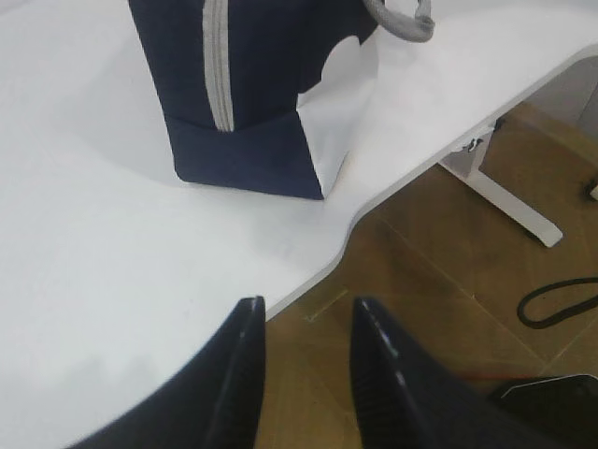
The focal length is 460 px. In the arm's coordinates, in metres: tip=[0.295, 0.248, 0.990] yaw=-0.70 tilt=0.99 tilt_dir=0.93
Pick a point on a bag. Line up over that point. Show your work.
Bag: at (253, 104)
Spot straight below the gripper: below the picture
Error right in the picture ~ -0.044 m
Error up in the picture ~ 0.197 m
Picture right, in the arm's axes = (cos(yaw), sin(yaw)) = (cos(-0.70), sin(-0.70)) = (0.765, -0.644)
Picture up, in the arm's axes = (-sin(yaw), cos(yaw)) = (0.644, 0.765)
Move = error right * picture right + error up * picture up = -0.044 * (0.765, -0.644) + 0.197 * (0.644, 0.765) = (0.093, 0.179) m
New position = tip + move = (0.295, 0.248) + (0.093, 0.179) = (0.388, 0.427) m
Distance to move = sqrt(0.093**2 + 0.179**2) = 0.202 m
Lined up to begin with (within 0.02 m)? 0.202 >= 0.02, so no
